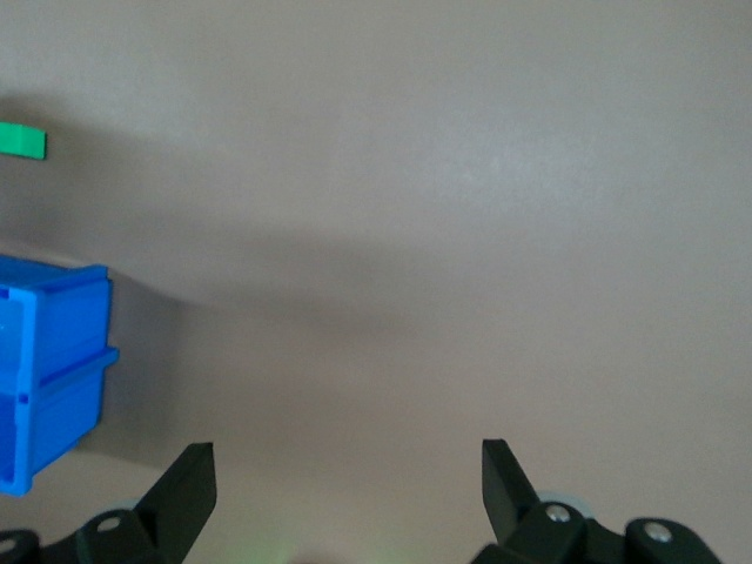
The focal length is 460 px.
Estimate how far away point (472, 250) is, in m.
0.56
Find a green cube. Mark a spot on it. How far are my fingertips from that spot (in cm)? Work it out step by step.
Where the fingertips would meet: pixel (349, 449), depth ≈ 16.4 cm
Green cube: pixel (21, 141), depth ≈ 56.4 cm
Forward = object depth - fingertip depth = 56.4 - 16.4 = 40.0 cm
Right of the fingertips ≈ -43.7 cm
Down from the fingertips ≈ -23.8 cm
Total distance = √(forward² + right² + down²) = √(40.0² + (-43.7)² + (-23.8)²) = 63.8 cm
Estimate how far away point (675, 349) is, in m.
0.55
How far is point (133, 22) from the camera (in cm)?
55.7
